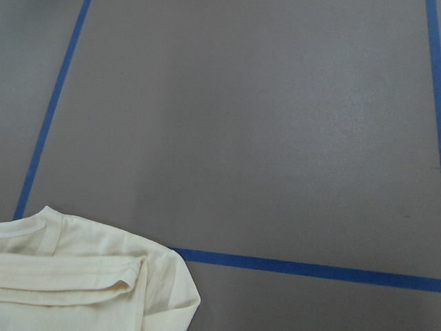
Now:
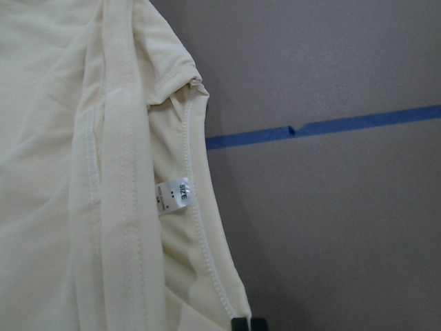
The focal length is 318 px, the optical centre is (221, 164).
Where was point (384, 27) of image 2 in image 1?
[235, 170]
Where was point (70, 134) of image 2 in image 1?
out of view
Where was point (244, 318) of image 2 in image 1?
out of view
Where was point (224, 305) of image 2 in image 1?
out of view
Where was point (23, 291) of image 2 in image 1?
out of view
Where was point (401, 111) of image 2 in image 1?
[214, 253]
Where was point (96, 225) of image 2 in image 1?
out of view
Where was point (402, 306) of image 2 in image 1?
out of view
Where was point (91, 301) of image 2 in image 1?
out of view
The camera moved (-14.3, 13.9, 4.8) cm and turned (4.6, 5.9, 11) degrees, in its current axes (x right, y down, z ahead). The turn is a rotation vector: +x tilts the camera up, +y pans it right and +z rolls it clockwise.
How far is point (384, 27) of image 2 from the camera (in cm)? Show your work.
Same point in image 1: (235, 170)
Lens distortion: small
With the camera's turn undone = (235, 170) rotated by (-4.6, -5.9, -11) degrees = (206, 196)
Disparity in x = 206 - 384 = -178 px
Pixels from centre = 206 - 221 = -15 px
Depth = (focal length × move right - pixels from centre × move ahead) / disparity = (318 × (-14.3) - (-15) × 4.8) / (-178) = (-4547.4 - (-72)) / (-178) = -4475.4 / (-178) = 25.1 cm
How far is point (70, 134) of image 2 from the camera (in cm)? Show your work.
Same point in image 1: out of view, so can't triangulate
Estimated depth ≈ 23.1 cm
